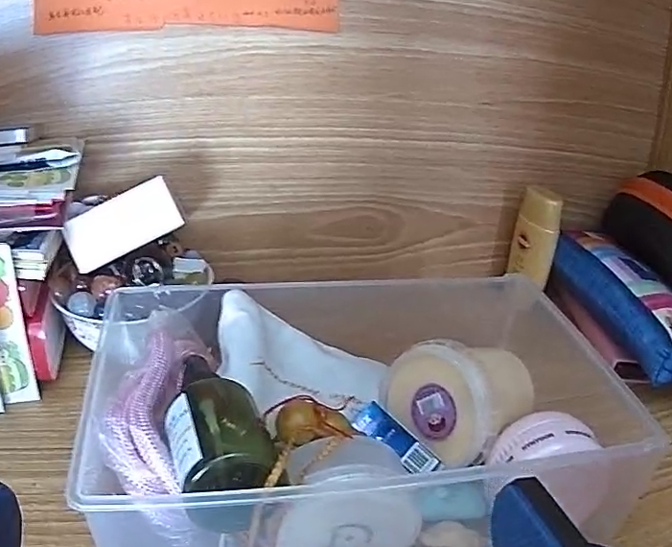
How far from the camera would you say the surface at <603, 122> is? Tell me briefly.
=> 48.3 centimetres.
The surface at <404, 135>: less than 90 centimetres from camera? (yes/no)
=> Yes.
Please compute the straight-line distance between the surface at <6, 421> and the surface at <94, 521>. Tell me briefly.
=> Approximately 16.4 centimetres.
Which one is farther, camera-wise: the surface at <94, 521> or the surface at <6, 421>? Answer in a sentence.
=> That's the surface at <6, 421>.
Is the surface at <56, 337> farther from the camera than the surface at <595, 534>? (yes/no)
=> Yes.
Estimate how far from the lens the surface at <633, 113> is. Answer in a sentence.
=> The camera is 48.6 centimetres from the surface at <633, 113>.
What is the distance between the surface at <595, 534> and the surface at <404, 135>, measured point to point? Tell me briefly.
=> roughly 30.9 centimetres
